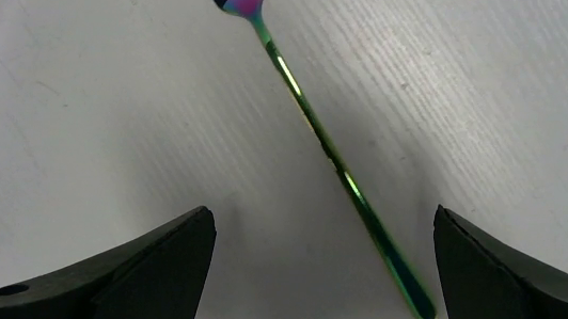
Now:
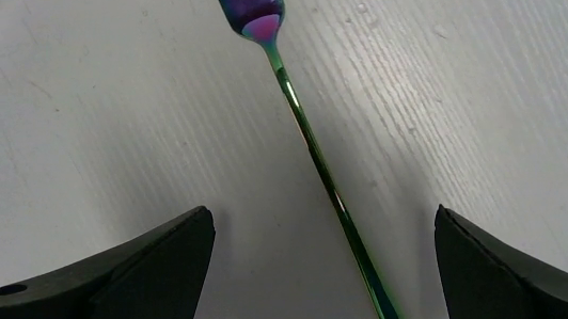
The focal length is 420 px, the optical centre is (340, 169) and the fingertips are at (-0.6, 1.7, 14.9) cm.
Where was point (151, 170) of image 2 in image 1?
[160, 154]
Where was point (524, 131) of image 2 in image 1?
[519, 75]
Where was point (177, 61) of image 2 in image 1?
[170, 45]
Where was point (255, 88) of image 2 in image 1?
[247, 62]
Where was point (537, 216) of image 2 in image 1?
[540, 159]
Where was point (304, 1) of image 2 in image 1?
out of view
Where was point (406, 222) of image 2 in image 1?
[410, 176]
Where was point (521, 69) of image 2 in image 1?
[509, 12]
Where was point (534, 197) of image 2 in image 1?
[535, 141]
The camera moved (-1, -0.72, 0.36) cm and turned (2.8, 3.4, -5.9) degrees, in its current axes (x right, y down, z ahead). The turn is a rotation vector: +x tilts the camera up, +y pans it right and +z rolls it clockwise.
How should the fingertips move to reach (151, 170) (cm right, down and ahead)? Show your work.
Match in image 1: (160, 154)
Lens distortion: small
Corrected for the turn = (160, 154) rotated by (-2.8, -3.4, 5.9) degrees = (132, 154)
Shift in x = 132 - 151 = -19 px
Pixels from centre = 132 - 340 = -208 px
Depth = (focal length * move right - pixels from centre * move ahead) / shift = (420 * (-1) - (-208) * 0.36) / (-19) = (-420 - (-74.88)) / (-19) = -345.12 / (-19) = 18.2 cm
Right of the camera = (x - centre x) * depth / focal length = (151 - 340) * 18.2 / 420 = -8.2 cm
Down from the camera = (y - centre y) * depth / focal length = (170 - 169) * 18.2 / 420 = 0.0 cm
Offset = (right, down, depth) - fingertips = (-8.2, 0.0, 18.2) - (-0.6, 1.7, 14.9) = (-7.6, -1.7, 3.3) cm
Is that point where the fingertips would close? no
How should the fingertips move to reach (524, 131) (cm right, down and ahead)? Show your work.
Match in image 1: (519, 75)
Lens distortion: small
Corrected for the turn = (519, 75) rotated by (-2.8, -3.4, 5.9) degrees = (496, 115)
Shift in x = 496 - 524 = -28 px
Pixels from centre = 496 - 340 = 156 px
Depth = (focal length * move right - pixels from centre * move ahead) / shift = (420 * (-1) - 156 * 0.36) / (-28) = (-420 - 56.16) / (-28) = -476.16 / (-28) = 17.0 cm
Right of the camera = (x - centre x) * depth / focal length = (524 - 340) * 17.0 / 420 = 7.4 cm
Down from the camera = (y - centre y) * depth / focal length = (131 - 169) * 17.0 / 420 = -1.5 cm
Offset = (right, down, depth) - fingertips = (7.4, -1.5, 17.0) - (-0.6, 1.7, 14.9) = (8.0, -3.2, 2.1) cm
Is that point where the fingertips would close? no
